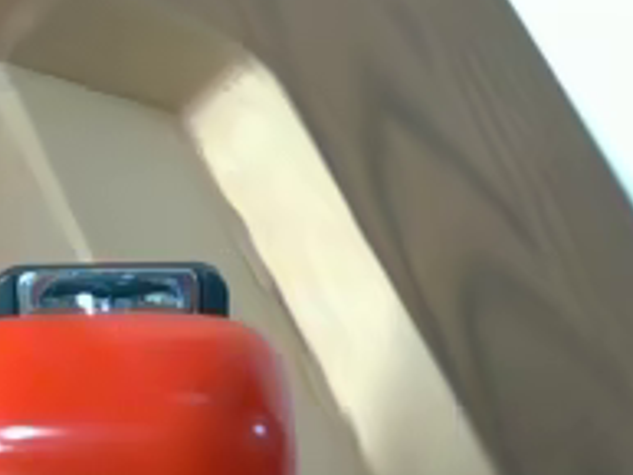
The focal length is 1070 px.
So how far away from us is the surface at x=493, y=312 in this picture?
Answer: Its depth is about 47.6 cm.
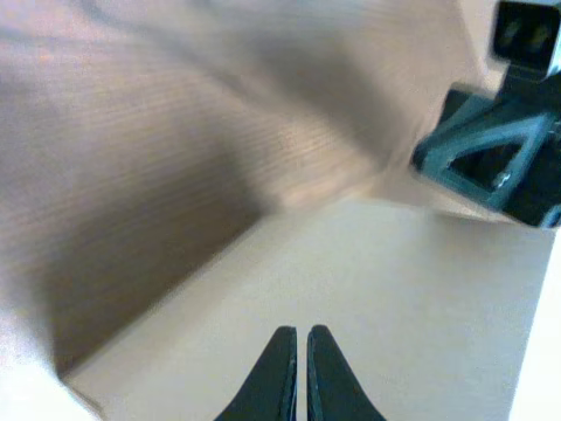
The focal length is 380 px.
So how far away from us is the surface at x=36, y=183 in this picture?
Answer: Its depth is about 24.5 cm.
